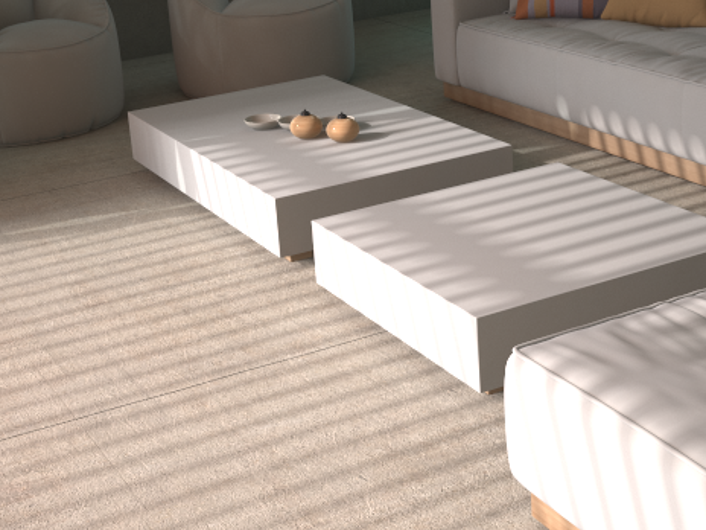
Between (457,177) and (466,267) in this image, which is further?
(457,177)

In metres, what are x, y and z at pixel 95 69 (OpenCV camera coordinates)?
(-1.18, -0.89, 6.07)

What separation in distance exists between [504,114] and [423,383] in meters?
2.54

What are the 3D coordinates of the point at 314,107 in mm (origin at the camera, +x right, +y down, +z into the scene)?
(-154, -623, 5285)

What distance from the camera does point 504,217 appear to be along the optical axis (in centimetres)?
392

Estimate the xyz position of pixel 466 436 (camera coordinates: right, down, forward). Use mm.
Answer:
(268, 403, 3243)

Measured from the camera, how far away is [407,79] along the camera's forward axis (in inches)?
263

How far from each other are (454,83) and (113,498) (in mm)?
3440

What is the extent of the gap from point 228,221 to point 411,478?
178 centimetres

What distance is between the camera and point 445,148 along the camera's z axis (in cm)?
462

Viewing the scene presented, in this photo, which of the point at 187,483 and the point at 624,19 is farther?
the point at 624,19

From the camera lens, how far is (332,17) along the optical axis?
253 inches

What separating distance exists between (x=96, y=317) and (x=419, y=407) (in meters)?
1.18

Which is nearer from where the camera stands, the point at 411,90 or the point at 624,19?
the point at 624,19

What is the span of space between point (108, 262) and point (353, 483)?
5.68 ft

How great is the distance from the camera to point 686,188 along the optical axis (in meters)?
4.82

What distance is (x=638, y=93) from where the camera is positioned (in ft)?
16.1

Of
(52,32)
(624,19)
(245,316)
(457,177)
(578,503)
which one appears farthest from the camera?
(52,32)

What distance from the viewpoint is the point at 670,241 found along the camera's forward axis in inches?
144

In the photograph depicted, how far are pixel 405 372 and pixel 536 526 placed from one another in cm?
80

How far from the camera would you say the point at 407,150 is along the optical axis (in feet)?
15.2

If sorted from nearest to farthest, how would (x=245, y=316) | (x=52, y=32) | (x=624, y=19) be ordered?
(x=245, y=316) → (x=624, y=19) → (x=52, y=32)

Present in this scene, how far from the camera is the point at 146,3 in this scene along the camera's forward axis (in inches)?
298
